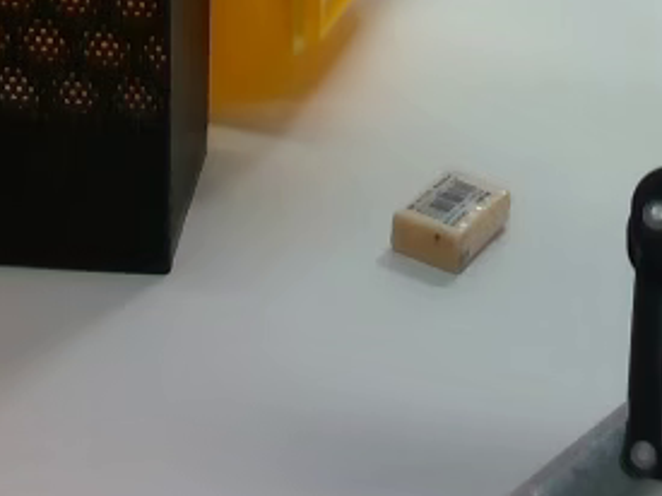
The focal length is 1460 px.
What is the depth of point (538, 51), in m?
0.54
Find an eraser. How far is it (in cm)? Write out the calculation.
Position in the image: (451, 222)
Opposite edges: (422, 193), (482, 252)
Apparent span = sqrt((482 - 422)**2 + (252 - 193)**2) = 84 px
Physical span ~ 2.4 cm
Depth = focal length * physical span / apparent span = 1460 * 2.4 / 84 = 41.7 cm
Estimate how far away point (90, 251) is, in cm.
39.1
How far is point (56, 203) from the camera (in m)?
0.38
